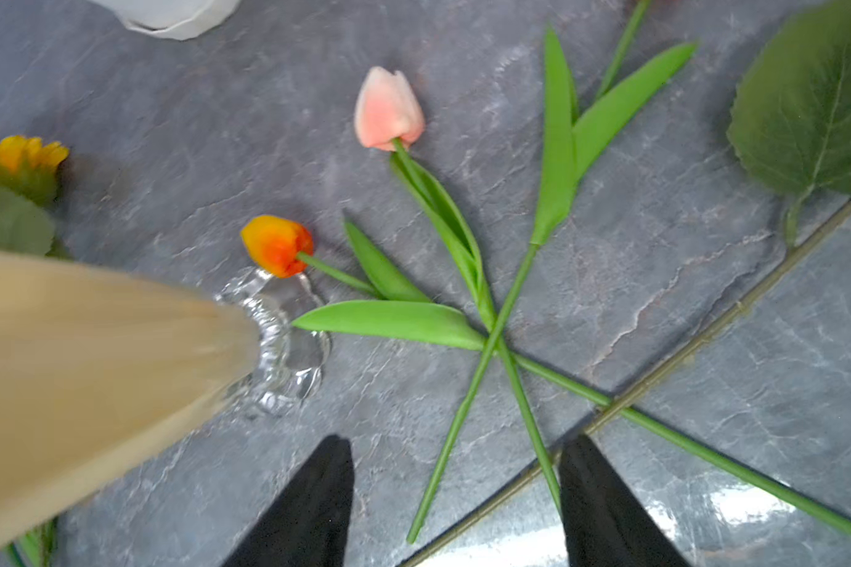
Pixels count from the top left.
1. How much do the fingers need to go left or right to get in line with the peach tulip at column 389, row 117?
For the peach tulip at column 389, row 117: 3.6 centimetres left.
2. Across and up/down, how far is the broad leaf at column 837, row 104 from where the TCP is pointing?
Roughly 15.8 centimetres right and 5.3 centimetres up.
3. How much reach is still needed along the approach axis to get level with the broad leaf at column 837, row 104?
About 11.3 centimetres.
4. Find how much the peach tulip at column 389, row 117 is above or below the end effector axis, per the wrist camera.
Offset is 3.7 centimetres up.
